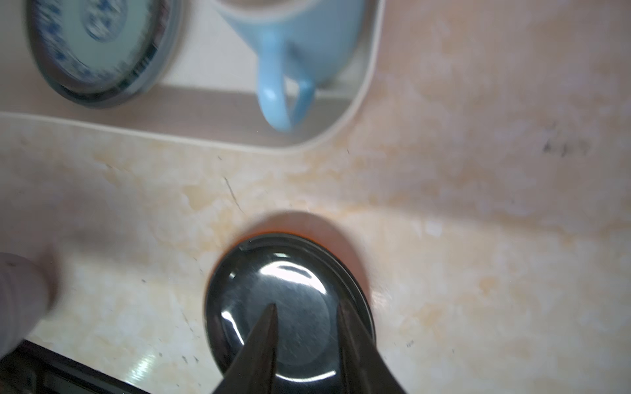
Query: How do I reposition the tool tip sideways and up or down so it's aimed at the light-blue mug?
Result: 0.0 in to the left, 3.9 in up
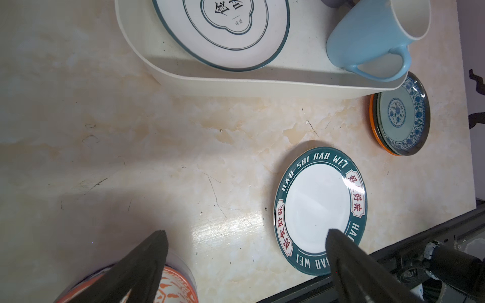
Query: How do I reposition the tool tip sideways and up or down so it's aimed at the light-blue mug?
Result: 6.7 in to the right, 4.5 in up
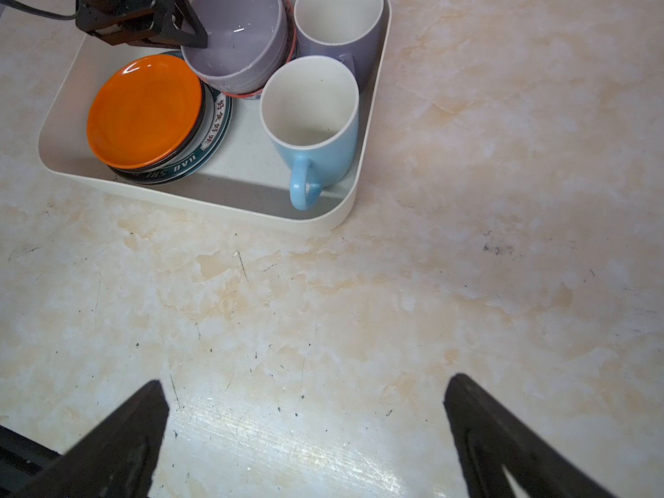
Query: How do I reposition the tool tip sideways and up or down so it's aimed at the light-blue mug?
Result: 0.3 in to the right, 2.8 in up
